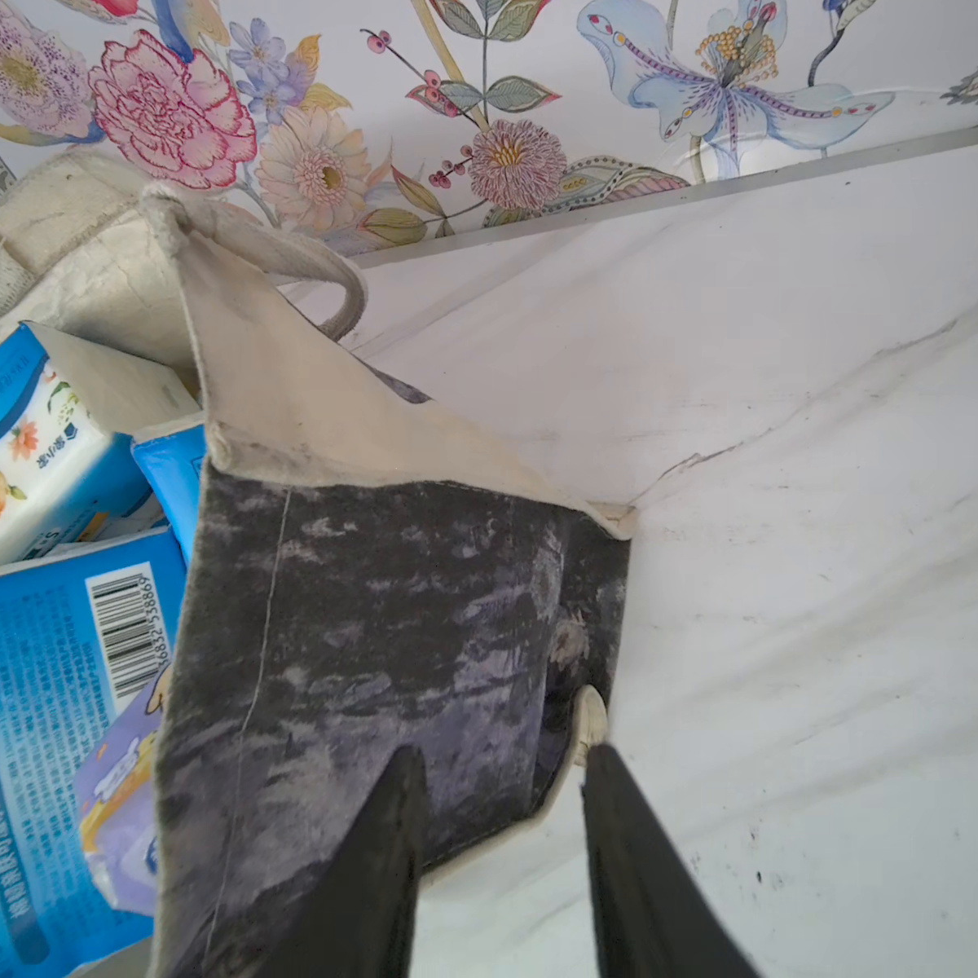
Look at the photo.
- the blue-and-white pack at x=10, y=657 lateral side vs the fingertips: left
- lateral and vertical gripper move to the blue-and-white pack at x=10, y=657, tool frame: left by 18 centimetres, then down by 6 centimetres
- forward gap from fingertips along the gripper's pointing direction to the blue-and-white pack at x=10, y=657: 8 centimetres
